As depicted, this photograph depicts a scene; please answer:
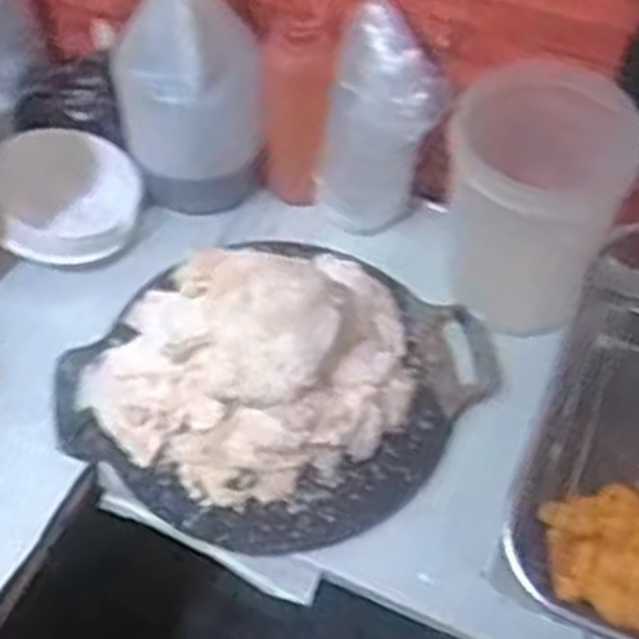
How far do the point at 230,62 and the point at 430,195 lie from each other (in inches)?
10.09

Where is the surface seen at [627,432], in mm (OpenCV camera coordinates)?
(279, 101, 951)

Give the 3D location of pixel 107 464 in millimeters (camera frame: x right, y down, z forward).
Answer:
(-190, 128, 935)

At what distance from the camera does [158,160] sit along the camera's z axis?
1.054 metres

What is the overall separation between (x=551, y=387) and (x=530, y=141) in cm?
22.8

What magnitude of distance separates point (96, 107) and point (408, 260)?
386 mm

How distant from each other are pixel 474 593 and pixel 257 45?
55.3 cm

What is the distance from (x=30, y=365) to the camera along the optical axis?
1.019m

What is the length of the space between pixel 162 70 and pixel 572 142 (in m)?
0.387

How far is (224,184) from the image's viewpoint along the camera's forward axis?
1.073 metres

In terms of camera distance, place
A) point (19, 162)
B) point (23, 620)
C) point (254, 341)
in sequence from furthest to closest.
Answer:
point (23, 620) → point (19, 162) → point (254, 341)

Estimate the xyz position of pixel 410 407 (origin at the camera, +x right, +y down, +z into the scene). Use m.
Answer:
(0.082, 0.079, 0.952)

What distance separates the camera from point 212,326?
0.888 m

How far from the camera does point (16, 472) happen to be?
3.100ft

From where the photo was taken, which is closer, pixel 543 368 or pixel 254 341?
pixel 254 341

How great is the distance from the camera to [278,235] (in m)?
1.087

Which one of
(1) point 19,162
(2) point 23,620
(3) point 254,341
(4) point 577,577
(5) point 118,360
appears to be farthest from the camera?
(2) point 23,620

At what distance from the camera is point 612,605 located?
79.2 centimetres

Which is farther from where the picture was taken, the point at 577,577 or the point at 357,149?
the point at 357,149

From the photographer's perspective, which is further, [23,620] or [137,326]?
[23,620]

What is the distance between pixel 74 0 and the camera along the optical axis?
1115mm

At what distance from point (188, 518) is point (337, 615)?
12.17 inches

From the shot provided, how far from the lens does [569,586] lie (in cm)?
80.2
